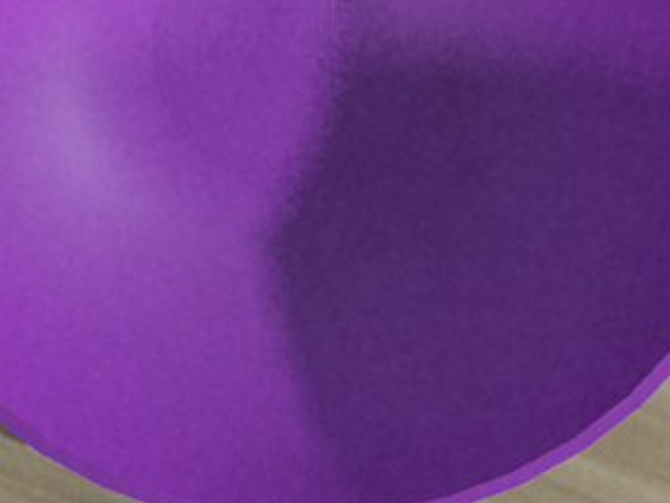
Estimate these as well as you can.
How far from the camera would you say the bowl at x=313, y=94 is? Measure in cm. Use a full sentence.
The distance between the lens and the bowl at x=313, y=94 is 25.6 cm.
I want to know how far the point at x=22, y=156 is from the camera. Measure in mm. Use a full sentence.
The estimated depth of the point at x=22, y=156 from the camera is 246 mm.
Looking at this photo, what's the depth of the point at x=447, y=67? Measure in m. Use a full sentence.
Measured from the camera, the point at x=447, y=67 is 0.255 m away.
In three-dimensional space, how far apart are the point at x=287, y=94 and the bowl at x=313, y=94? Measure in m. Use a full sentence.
Going straight from the point at x=287, y=94 to the bowl at x=313, y=94 covers 0.005 m.
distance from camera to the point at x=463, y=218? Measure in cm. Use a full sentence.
The camera is separated from the point at x=463, y=218 by 26.4 cm.
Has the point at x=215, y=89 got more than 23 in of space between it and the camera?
No.
